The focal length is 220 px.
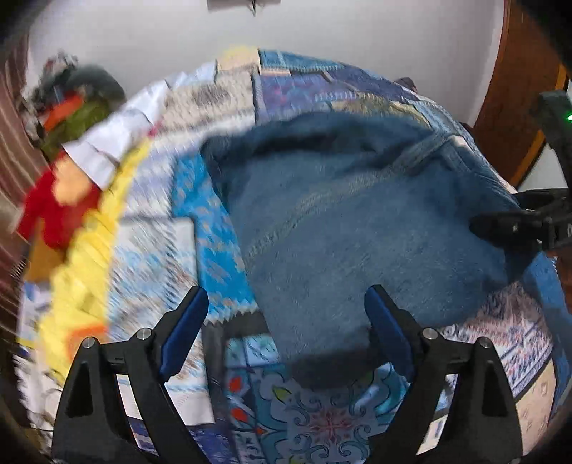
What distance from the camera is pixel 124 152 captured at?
1.239 feet

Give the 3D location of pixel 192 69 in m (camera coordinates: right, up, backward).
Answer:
(-0.608, 1.029, -1.031)

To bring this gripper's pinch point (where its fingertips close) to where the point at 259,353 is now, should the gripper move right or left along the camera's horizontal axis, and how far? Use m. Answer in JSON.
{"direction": "left", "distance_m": 0.028}

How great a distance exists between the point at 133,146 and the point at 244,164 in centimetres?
39.5

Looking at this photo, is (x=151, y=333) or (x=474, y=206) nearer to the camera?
(x=151, y=333)

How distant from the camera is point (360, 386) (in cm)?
13.5

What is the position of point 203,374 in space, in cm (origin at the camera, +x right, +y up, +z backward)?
(-9.1, -15.6, -18.7)

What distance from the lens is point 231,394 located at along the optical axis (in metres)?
0.170

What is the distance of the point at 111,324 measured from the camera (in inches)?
6.74

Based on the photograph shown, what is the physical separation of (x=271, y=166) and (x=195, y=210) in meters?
0.149

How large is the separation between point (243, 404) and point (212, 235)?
20.9cm

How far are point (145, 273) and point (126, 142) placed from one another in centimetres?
37.7

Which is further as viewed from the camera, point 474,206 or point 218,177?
point 218,177

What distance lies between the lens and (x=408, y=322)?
0.241 ft

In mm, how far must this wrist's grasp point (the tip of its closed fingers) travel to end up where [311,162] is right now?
108

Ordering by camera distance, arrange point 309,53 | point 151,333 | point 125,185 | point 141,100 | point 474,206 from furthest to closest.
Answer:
point 309,53 → point 141,100 → point 125,185 → point 474,206 → point 151,333

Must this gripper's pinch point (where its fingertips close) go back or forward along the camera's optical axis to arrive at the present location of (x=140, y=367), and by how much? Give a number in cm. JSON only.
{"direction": "back", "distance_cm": 8.2}

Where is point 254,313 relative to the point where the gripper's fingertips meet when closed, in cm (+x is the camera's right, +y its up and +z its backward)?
(-3.5, -5.3, -8.6)

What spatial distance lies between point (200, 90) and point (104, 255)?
46.9 centimetres

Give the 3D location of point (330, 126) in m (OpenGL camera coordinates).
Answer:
(0.038, 0.091, -0.176)

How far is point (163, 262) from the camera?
0.243 metres

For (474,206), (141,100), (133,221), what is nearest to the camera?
(474,206)

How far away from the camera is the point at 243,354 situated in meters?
0.192

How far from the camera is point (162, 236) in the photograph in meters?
0.257

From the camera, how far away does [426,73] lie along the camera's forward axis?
1149mm

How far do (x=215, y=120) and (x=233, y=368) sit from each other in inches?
17.03

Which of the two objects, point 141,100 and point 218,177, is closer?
point 218,177
